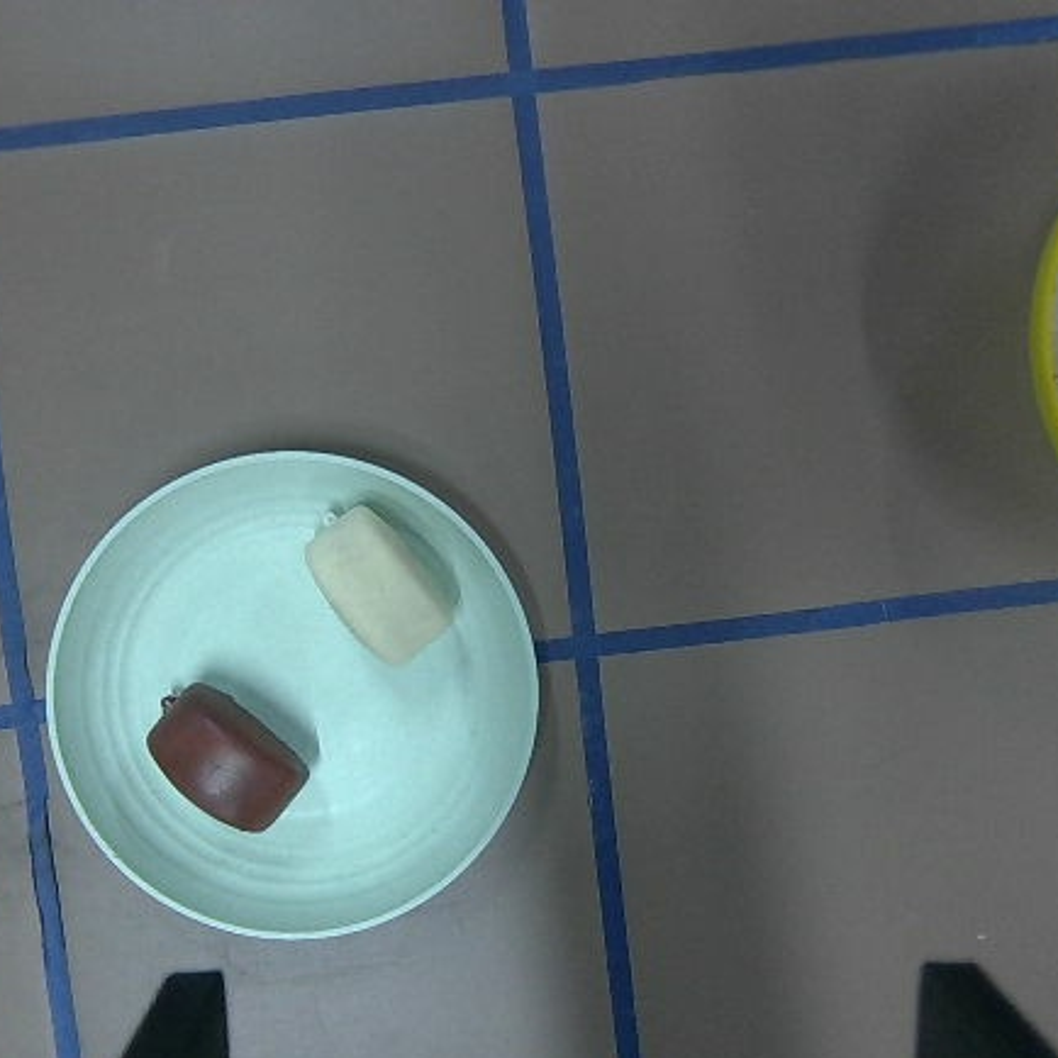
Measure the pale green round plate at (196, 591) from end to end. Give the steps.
True size: about 20.0 cm
Endpoints: (74, 804), (510, 586)
Apparent size = sqrt((510 - 74)^2 + (804 - 586)^2) = 487 px
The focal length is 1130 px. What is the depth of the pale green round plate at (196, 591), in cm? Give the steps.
Distance = focal length * true size / apparent size = 1130 * 20.0 / 487 = 46.4 cm
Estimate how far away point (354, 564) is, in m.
0.450
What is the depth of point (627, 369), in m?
0.484
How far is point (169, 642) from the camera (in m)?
0.484
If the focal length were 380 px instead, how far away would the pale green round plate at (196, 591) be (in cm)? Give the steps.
Distance = focal length * true size / apparent size = 380 * 20.0 / 487 = 15.6 cm
